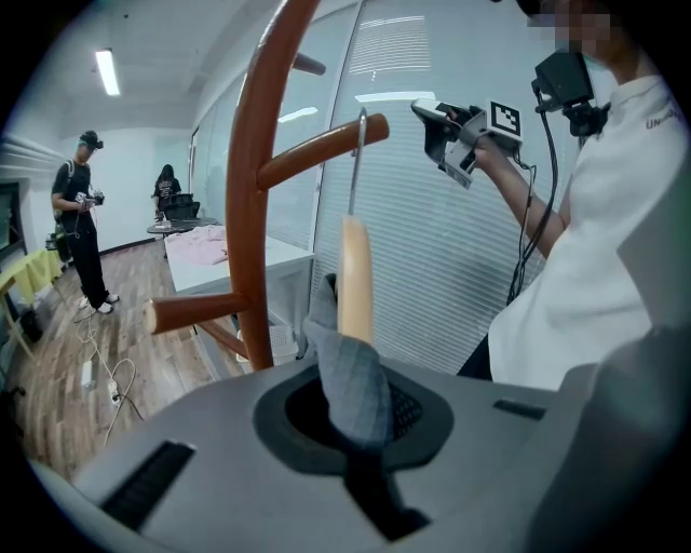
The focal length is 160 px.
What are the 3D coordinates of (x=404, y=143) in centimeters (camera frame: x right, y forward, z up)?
(20.6, 46.6, 46.6)

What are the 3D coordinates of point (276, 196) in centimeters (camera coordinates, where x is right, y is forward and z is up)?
(-41.4, 87.7, 47.0)

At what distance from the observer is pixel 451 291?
52.3 cm

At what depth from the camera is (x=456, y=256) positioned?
487mm

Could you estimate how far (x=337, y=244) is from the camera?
0.73m

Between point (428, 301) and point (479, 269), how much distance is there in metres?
0.22

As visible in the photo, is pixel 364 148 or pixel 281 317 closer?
pixel 364 148

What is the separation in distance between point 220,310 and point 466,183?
344 millimetres

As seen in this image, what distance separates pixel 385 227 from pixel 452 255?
0.855ft

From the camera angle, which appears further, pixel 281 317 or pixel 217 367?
pixel 281 317

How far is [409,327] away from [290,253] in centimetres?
65.4

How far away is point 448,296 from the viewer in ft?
1.75

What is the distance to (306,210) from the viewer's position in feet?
2.56

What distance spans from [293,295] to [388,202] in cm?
72.4

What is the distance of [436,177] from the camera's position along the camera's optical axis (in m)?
0.45

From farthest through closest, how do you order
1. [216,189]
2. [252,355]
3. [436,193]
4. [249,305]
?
[216,189]
[436,193]
[252,355]
[249,305]

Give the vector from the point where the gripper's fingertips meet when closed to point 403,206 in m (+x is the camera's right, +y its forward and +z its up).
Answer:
(0.196, 0.430, 0.295)

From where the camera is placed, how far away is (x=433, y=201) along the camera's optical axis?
0.48 m

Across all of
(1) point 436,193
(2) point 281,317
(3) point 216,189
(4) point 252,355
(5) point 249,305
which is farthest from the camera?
(3) point 216,189

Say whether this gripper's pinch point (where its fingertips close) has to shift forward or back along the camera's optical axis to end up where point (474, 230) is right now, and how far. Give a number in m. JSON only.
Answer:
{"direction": "forward", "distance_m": 0.324}

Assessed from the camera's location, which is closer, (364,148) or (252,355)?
(252,355)

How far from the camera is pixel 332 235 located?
73.9 centimetres

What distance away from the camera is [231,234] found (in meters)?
0.10

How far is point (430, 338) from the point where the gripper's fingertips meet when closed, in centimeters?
64.6

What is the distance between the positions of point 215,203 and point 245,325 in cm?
216.7

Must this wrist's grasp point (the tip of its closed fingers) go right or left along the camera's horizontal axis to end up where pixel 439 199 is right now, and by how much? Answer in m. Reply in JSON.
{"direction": "right", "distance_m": 0.302}

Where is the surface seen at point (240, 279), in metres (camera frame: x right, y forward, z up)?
(-0.081, 0.112, -0.004)
